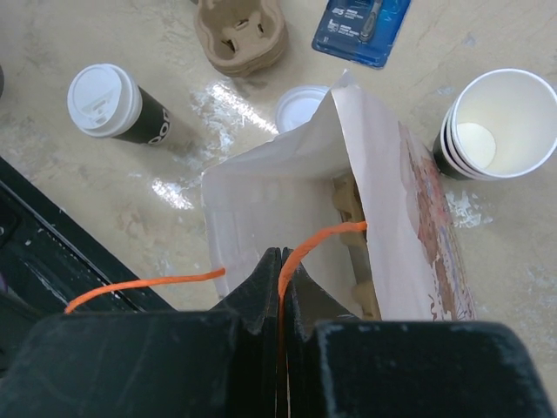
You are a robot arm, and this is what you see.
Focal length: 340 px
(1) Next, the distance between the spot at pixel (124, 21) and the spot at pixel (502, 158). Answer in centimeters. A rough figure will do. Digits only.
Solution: 56
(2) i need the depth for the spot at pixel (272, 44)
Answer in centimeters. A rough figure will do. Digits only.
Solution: 41
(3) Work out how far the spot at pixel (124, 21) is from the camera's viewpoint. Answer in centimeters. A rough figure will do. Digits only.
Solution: 53
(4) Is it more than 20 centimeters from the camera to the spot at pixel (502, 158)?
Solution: Yes.
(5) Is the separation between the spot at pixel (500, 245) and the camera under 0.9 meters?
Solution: Yes.
